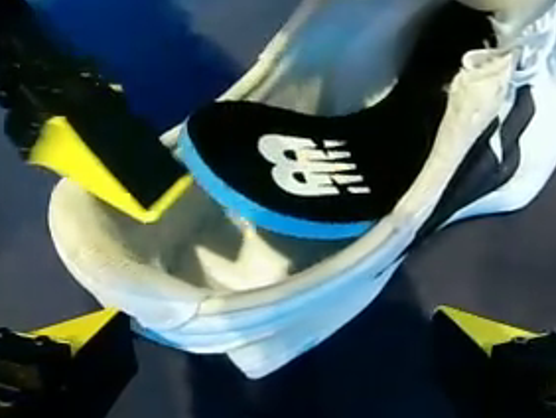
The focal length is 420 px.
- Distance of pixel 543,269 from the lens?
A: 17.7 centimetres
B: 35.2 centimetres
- A
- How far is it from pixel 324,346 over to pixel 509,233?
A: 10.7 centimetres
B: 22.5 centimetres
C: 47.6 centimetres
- A
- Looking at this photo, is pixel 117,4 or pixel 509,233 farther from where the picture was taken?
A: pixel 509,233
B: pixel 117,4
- B
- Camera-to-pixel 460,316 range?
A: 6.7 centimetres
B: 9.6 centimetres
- B
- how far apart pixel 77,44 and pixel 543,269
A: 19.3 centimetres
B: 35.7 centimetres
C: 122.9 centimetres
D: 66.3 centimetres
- B
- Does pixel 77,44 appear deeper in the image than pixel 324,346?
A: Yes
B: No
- A
